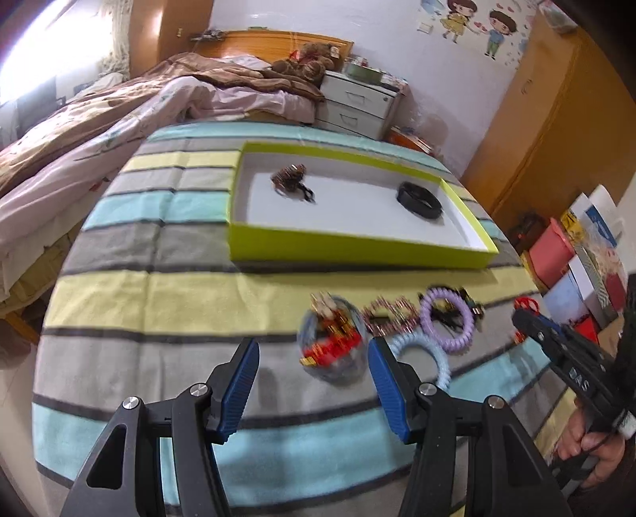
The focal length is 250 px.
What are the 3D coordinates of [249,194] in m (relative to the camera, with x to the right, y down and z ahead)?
(-0.064, -0.081, 0.221)

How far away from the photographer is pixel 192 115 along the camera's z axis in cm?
58.1

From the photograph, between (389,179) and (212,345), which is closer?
(212,345)

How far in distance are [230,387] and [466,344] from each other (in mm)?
187

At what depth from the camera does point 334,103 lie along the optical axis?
1062 millimetres

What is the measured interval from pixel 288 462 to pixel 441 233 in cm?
27.5

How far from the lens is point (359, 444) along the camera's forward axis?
0.113 m

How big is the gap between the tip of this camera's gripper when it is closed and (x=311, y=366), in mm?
19

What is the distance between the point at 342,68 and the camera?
99.4 centimetres

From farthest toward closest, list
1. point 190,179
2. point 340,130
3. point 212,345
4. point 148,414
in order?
point 340,130 > point 190,179 > point 212,345 > point 148,414

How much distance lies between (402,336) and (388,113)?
127.3 cm

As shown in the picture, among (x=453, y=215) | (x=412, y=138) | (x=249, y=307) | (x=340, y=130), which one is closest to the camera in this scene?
(x=249, y=307)

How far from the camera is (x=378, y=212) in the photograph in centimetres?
25.0

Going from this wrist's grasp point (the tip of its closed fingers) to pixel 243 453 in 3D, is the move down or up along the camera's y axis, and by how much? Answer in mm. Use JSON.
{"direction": "down", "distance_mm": 55}

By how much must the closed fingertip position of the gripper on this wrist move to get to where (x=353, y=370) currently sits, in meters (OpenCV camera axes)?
(0.024, 0.022, 0.012)

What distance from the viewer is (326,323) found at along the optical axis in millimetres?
152

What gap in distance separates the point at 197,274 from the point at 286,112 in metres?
1.085

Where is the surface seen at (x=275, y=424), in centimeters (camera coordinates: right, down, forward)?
(-2.1, 7.8, 11.3)

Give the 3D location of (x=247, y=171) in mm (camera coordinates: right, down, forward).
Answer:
(-75, -117, 243)

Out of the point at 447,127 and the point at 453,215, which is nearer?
the point at 453,215

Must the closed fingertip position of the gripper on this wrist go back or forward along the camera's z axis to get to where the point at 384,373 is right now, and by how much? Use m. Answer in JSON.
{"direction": "back", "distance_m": 0.040}

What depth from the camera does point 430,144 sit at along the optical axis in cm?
135.7

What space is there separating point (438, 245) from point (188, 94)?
0.740 m

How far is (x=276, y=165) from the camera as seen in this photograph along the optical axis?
0.258 meters

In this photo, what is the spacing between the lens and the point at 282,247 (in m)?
0.166

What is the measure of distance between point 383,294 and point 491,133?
1.604 metres

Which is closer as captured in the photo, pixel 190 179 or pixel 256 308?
pixel 256 308
